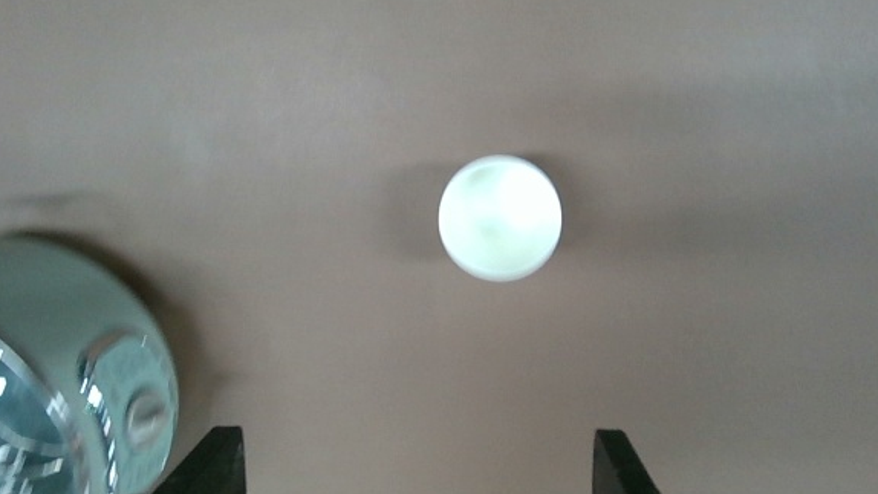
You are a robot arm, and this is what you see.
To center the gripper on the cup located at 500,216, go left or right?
Right, as far as I can tell.

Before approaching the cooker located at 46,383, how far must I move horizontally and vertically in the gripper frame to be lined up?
It's 23.6 centimetres to the left and 4.2 centimetres down in the gripper's frame.

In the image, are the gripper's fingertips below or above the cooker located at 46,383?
In the image, the gripper's fingertips are below the cooker located at 46,383.

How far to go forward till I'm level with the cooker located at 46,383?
Close to 18.5 centimetres.

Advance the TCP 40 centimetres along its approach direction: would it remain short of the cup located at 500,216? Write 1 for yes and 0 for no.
0

